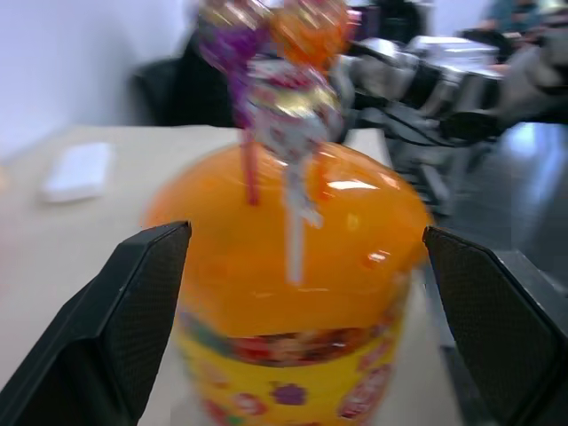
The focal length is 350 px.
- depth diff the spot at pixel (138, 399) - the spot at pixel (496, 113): -12.6 inches.
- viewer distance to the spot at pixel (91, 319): 2.3 inches.
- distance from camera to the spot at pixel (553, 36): 12.3 inches.
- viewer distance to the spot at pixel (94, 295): 2.4 inches.
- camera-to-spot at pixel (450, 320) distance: 3.6 inches.
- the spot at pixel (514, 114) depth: 14.9 inches.
